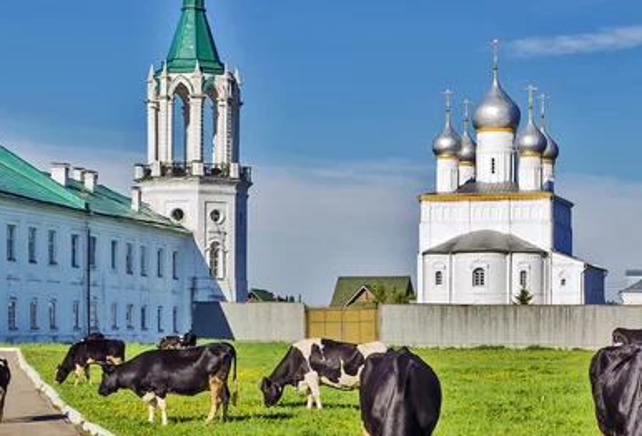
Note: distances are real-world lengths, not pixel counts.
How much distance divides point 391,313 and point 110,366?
38.1 metres

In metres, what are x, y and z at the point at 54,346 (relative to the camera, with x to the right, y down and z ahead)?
(-10.10, 4.88, 54.34)

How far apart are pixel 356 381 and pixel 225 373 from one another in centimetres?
331

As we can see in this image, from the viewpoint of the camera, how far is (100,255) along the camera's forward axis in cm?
7452

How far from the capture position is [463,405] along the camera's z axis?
25.3 meters

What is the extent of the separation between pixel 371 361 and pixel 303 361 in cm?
1053

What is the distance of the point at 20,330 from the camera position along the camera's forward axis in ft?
212

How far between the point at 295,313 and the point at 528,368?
30.6 m

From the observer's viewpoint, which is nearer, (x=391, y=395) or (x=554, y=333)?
(x=391, y=395)

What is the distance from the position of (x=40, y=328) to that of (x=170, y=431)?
47.9 metres

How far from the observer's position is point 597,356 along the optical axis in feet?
44.9

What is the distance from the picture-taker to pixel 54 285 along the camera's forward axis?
2701 inches

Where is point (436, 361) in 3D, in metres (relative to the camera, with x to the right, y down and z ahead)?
(3.76, 4.68, 46.48)

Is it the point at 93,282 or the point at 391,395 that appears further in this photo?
the point at 93,282

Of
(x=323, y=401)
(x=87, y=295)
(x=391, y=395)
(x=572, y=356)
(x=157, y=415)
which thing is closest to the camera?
(x=391, y=395)

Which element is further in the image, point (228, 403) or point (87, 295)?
point (87, 295)

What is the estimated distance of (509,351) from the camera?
2221 inches

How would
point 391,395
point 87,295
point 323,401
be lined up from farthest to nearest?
point 87,295 > point 323,401 > point 391,395

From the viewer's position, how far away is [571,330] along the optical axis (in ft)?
200

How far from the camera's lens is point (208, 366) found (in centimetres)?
2124

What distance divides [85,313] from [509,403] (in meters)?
49.0

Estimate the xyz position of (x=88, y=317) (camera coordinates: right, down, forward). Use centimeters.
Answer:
(-1171, 500, 7247)

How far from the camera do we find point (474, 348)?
6068 cm
